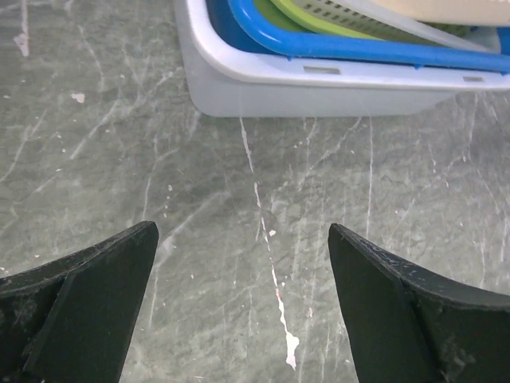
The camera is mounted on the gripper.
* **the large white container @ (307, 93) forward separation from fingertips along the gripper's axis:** 0.21 meters
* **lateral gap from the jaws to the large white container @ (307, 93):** 0.05 meters right
